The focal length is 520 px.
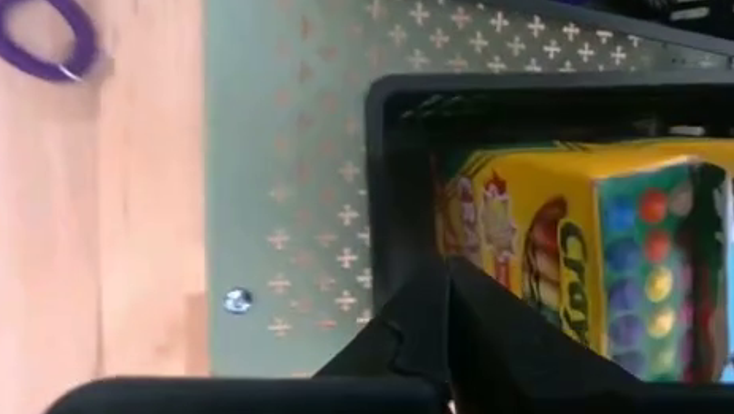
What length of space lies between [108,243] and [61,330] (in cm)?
5.8

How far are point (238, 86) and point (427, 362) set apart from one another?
130 millimetres

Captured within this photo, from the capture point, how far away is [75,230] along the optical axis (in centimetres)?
30.7

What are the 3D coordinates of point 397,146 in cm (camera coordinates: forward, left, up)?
(17.9, -1.1, 2.1)

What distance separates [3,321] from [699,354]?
1.127 feet

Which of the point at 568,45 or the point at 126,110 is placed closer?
the point at 568,45

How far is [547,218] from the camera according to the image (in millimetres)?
117

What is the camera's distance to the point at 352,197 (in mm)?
184

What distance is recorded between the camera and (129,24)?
293mm

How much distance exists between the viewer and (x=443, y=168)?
0.178m

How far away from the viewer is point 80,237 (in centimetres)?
30.8

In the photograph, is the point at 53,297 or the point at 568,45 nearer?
the point at 568,45

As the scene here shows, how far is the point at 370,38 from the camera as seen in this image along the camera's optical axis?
0.175 m

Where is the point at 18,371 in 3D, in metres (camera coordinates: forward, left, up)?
(0.314, 0.201, -0.095)

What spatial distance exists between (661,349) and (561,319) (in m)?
0.021

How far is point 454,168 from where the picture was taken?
169 millimetres

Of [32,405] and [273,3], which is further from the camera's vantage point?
[32,405]

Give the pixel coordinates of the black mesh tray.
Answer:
[566,100]
